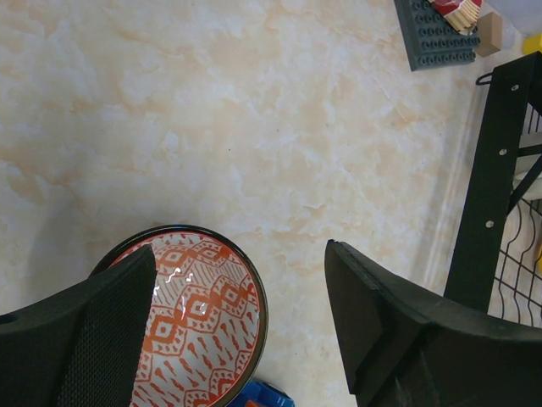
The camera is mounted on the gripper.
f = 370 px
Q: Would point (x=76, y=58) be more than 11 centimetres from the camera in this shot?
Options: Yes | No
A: Yes
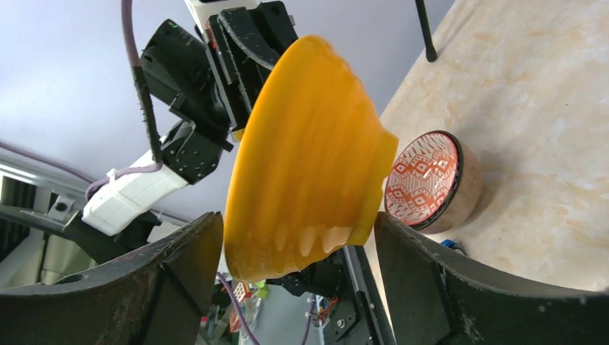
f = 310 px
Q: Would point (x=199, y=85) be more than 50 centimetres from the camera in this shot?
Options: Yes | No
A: No
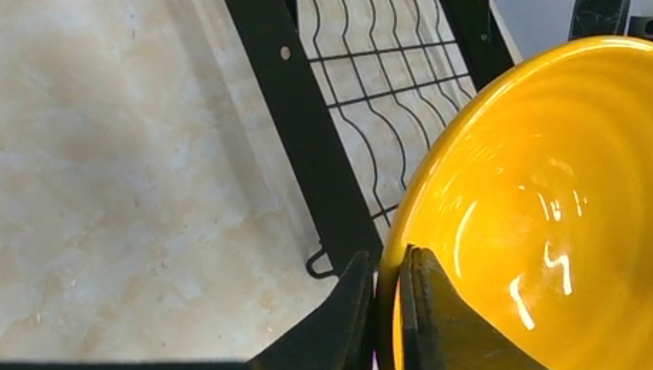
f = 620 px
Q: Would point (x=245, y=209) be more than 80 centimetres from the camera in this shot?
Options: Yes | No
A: No
